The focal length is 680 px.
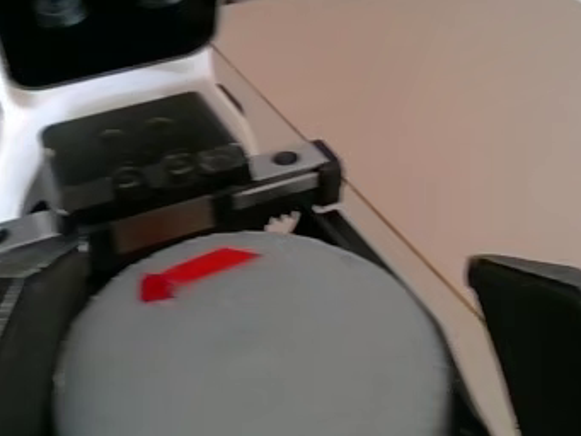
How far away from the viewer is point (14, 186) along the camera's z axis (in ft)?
0.467

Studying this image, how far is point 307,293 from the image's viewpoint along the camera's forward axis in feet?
0.301

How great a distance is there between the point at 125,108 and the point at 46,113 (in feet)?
0.051

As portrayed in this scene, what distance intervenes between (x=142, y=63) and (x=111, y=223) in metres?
0.032

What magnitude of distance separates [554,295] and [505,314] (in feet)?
0.042

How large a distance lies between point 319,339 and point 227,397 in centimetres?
1.4

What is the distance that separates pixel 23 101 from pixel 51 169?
19 mm

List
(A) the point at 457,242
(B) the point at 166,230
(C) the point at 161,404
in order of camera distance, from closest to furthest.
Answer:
(C) the point at 161,404, (B) the point at 166,230, (A) the point at 457,242

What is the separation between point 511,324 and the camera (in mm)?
93

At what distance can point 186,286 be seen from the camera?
0.093 metres

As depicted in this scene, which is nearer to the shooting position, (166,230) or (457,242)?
(166,230)

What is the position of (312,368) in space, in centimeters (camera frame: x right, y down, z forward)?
(0.3, 1.8, 8.2)

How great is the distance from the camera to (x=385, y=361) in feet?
0.272

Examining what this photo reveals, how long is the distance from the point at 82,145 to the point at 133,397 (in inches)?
2.34

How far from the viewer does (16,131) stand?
0.137m

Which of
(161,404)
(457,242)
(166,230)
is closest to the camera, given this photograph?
(161,404)

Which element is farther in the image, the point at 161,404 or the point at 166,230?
the point at 166,230

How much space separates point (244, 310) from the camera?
8.9 cm

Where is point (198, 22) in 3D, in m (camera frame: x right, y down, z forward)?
(-0.017, -0.036, 0.123)

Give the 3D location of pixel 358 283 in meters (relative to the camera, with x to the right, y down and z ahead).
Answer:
(0.009, 0.009, 0.093)

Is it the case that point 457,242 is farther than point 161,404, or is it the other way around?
point 457,242

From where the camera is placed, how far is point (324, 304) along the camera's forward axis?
90mm

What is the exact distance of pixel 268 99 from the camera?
54.3 centimetres
